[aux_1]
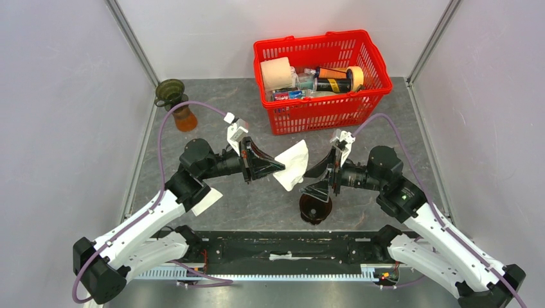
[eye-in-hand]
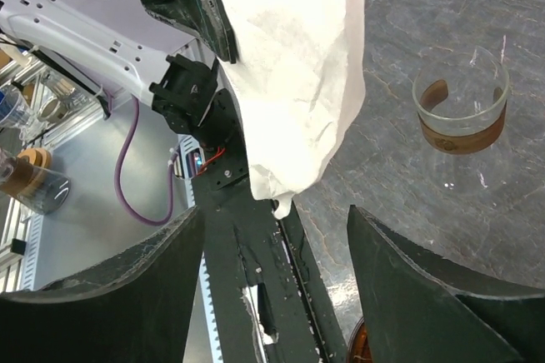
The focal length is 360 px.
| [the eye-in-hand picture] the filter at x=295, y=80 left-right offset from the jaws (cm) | 0.7 right |
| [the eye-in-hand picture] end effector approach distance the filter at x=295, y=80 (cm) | 0.6 |
